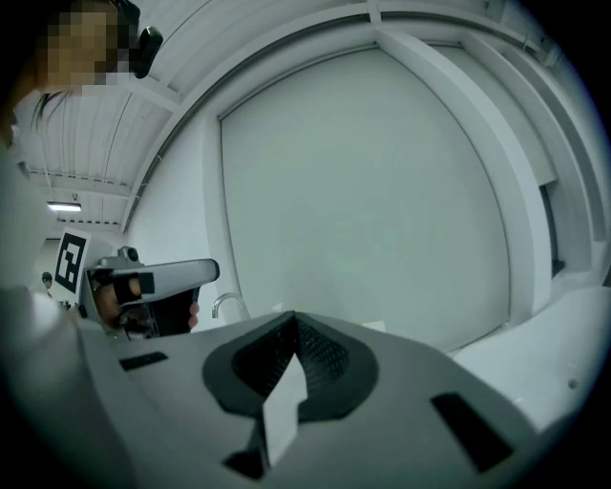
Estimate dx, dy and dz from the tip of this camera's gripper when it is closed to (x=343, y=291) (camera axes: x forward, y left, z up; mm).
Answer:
(498, -178, -161)

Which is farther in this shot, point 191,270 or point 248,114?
point 248,114

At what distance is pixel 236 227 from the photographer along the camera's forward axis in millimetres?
825

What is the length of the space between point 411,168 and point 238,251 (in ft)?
3.27

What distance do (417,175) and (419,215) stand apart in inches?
7.16

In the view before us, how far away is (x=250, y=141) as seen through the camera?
2.697 feet

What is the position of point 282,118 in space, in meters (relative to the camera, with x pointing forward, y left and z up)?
(0.746, 0.141, 0.789)

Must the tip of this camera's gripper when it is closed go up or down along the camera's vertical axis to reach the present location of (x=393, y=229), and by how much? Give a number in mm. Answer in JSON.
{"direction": "up", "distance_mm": 109}

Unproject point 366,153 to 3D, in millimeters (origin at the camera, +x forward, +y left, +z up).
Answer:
(583, -289, 421)

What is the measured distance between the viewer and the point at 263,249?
74.9 centimetres

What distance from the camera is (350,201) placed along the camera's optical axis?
23.88 inches

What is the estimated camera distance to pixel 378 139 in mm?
560

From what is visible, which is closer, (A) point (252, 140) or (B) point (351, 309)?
(B) point (351, 309)

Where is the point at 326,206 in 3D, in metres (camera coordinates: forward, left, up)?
(0.643, -0.099, 0.166)

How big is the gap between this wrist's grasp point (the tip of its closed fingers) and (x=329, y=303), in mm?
574

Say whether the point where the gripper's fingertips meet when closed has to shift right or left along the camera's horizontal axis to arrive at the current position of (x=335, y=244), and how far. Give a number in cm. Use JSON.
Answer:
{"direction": "right", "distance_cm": 14.4}

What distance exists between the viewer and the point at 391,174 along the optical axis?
0.54 m

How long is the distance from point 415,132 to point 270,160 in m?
0.78

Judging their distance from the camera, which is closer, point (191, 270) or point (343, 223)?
point (191, 270)

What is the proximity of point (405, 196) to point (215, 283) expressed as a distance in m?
1.01

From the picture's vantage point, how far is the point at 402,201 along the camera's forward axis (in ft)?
1.74

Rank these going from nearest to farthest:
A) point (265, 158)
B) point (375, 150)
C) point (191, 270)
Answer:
point (191, 270), point (375, 150), point (265, 158)

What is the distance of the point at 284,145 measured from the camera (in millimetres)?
730

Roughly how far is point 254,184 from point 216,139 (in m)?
0.64

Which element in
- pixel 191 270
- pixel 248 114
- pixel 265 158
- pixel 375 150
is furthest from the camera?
pixel 248 114

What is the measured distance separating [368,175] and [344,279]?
18.72 inches

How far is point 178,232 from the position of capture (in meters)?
0.84
